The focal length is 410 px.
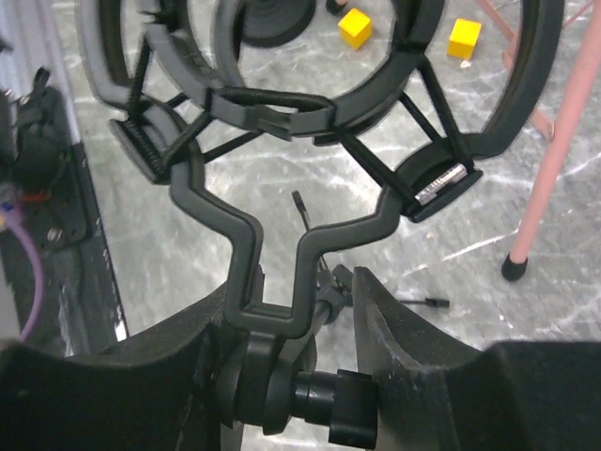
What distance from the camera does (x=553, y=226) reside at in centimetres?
37.2

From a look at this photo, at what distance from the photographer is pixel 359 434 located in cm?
8.8

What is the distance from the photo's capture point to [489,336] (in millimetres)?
368

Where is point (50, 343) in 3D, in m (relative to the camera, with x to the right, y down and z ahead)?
(-0.271, 0.128, 0.453)

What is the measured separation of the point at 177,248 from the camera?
0.447 m

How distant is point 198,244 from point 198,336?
369mm

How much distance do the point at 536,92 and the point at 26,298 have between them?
53.7cm

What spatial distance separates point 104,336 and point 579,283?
1.569 feet

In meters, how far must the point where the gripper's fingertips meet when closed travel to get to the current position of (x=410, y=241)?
0.270

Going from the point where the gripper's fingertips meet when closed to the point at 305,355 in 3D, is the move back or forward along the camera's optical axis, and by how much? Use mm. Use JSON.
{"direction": "back", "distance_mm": 44}

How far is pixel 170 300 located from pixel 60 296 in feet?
0.424

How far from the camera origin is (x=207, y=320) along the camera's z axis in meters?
0.093

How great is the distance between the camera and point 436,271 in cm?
38.7

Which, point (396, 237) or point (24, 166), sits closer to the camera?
point (396, 237)

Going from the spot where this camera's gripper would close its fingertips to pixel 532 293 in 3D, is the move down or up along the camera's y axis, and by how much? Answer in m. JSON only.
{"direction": "down", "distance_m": 0.045}

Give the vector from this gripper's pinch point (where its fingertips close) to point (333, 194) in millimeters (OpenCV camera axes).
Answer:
(33, -49, 271)

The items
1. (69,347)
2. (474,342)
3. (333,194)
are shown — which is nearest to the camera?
(474,342)

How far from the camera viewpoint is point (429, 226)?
1.297 ft

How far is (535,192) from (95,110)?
0.481 meters

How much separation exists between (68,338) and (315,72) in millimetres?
394

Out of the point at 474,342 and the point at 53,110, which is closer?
the point at 474,342

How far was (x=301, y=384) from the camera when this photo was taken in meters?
0.098

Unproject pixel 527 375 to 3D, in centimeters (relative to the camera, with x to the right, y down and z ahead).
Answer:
(1.8, 1.2, 3.1)

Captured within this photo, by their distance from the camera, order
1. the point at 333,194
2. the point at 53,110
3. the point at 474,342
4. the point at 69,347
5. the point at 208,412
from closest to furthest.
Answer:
the point at 208,412 < the point at 474,342 < the point at 333,194 < the point at 69,347 < the point at 53,110

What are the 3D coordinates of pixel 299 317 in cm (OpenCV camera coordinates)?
(0.0, 2.2, 9.9)

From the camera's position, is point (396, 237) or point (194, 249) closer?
point (396, 237)

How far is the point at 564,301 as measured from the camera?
36.0cm
